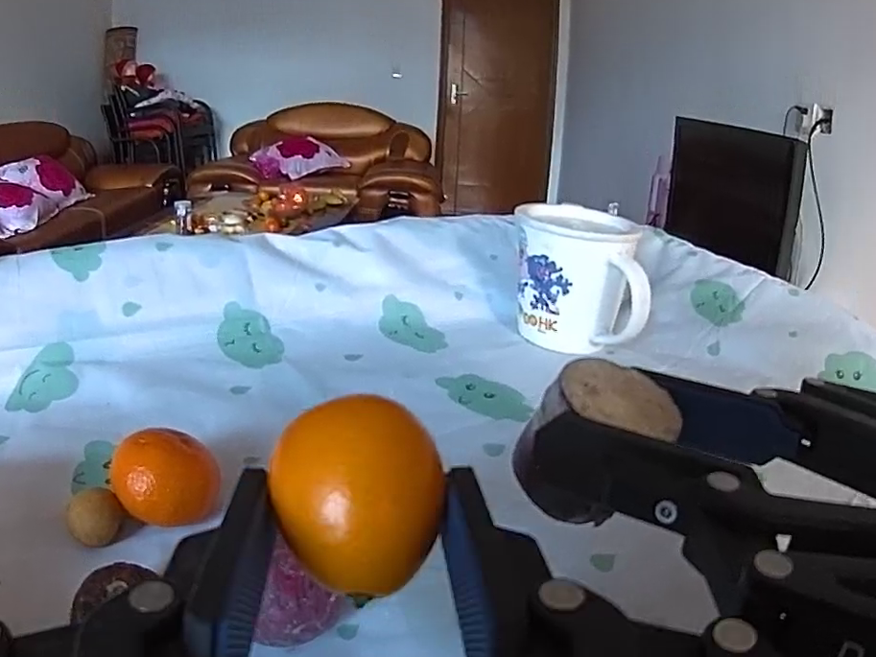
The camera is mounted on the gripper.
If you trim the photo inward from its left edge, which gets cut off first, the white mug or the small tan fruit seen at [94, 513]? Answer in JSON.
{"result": "the small tan fruit"}
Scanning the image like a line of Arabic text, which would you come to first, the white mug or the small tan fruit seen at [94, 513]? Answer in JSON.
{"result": "the white mug"}
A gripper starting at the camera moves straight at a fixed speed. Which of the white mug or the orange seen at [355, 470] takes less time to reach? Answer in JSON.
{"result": "the orange"}
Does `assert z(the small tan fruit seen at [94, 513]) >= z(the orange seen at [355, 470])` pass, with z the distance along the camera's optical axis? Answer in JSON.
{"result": "yes"}
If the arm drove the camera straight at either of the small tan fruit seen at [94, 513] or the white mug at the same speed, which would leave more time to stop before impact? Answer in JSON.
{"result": "the white mug"}
